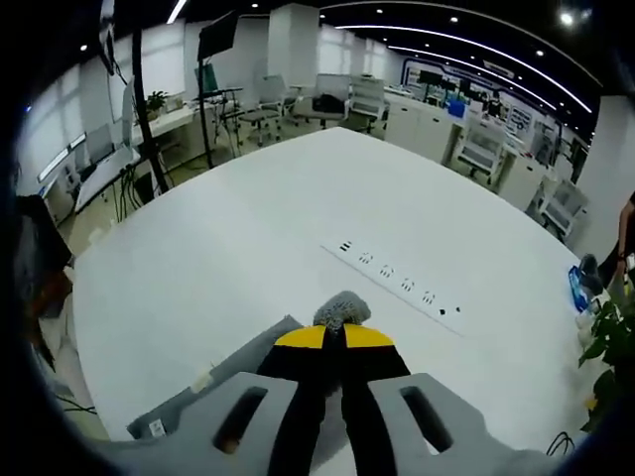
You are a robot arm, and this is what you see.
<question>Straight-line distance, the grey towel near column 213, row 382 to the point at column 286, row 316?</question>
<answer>5.6 inches</answer>
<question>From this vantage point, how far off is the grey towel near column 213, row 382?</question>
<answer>7.4 inches</answer>
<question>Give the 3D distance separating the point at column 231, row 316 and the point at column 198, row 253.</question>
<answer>5.9 inches</answer>
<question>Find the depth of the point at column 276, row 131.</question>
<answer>114.3 inches</answer>
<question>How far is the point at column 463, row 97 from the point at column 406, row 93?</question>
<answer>61.2 inches</answer>
